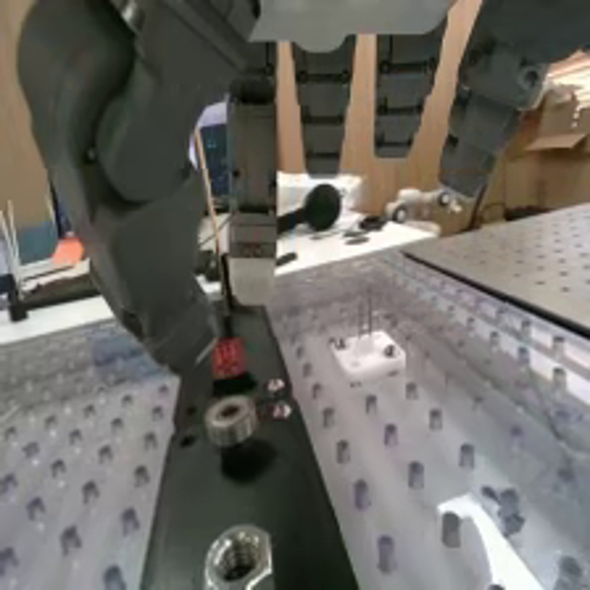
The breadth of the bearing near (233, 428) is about 2.2 centimetres.
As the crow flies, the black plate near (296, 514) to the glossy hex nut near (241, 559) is 3.3 centimetres.
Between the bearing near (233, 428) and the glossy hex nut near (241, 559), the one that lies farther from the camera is the bearing.
